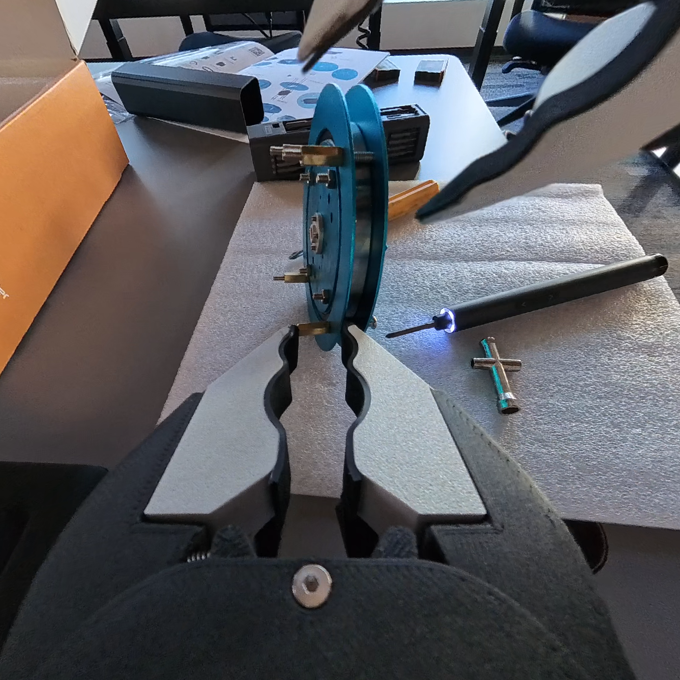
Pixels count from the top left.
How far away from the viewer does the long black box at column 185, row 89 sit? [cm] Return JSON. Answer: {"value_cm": 37.4}
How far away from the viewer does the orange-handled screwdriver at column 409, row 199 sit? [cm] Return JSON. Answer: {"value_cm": 27.6}
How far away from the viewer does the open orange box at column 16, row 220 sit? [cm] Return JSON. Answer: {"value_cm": 20.7}
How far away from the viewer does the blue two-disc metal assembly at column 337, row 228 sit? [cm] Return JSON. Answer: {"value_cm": 13.0}
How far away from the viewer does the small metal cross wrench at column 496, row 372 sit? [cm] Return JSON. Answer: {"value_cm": 18.4}
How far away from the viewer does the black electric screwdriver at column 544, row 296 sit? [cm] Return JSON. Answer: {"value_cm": 21.1}
